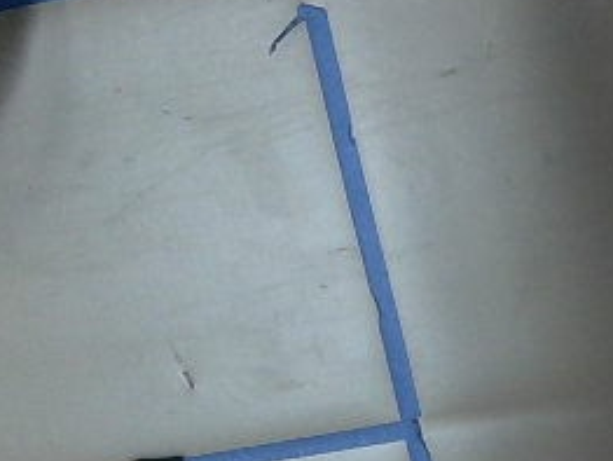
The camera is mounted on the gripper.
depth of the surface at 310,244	50 centimeters
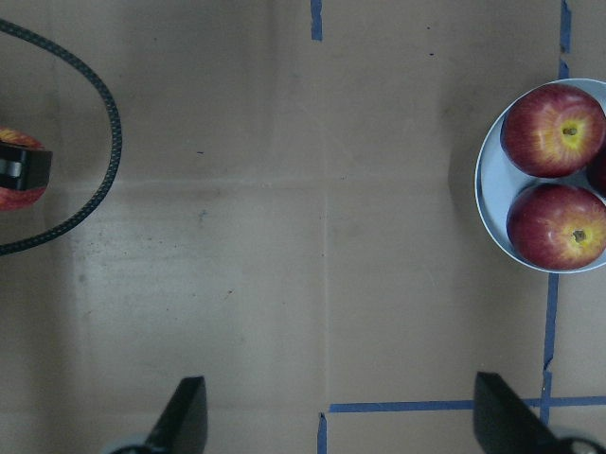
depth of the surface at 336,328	46 centimeters
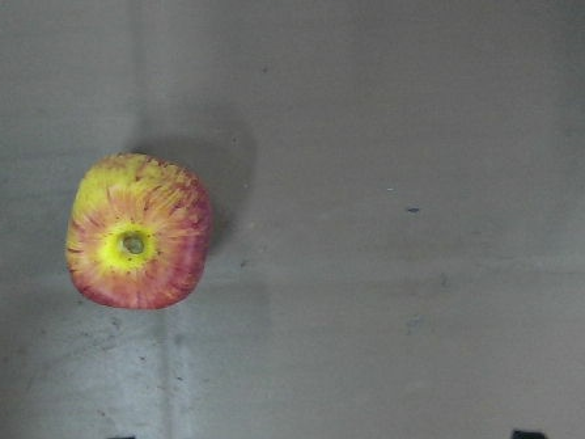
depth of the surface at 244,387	33 centimeters
